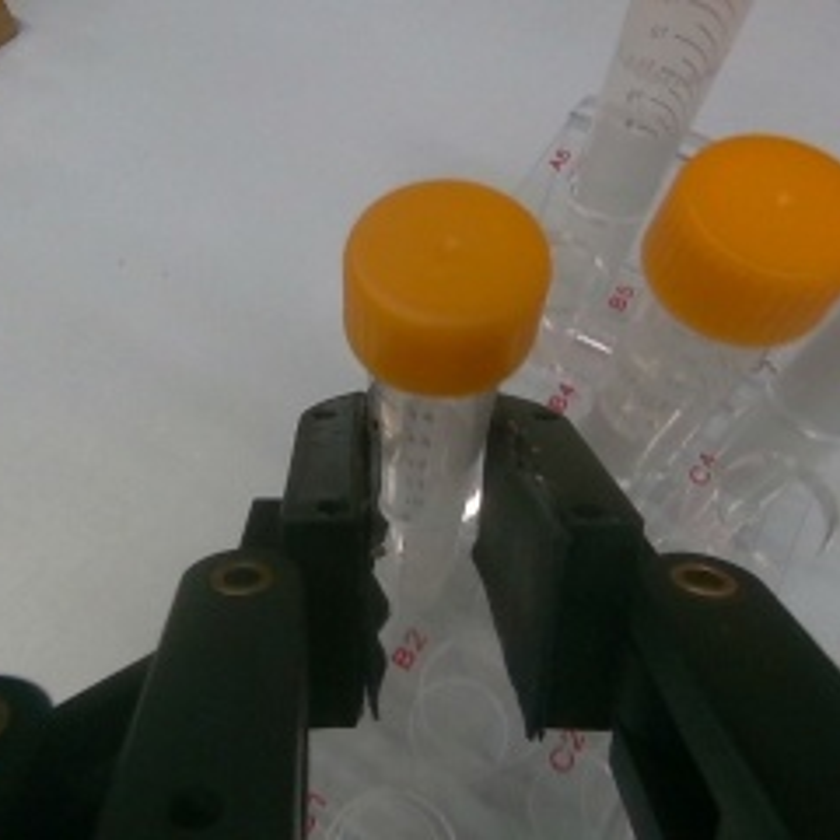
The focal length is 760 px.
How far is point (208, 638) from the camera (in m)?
0.06
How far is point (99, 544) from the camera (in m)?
0.19
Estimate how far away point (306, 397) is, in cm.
20.7
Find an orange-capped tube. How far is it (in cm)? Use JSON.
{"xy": [764, 232], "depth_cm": 7.5}
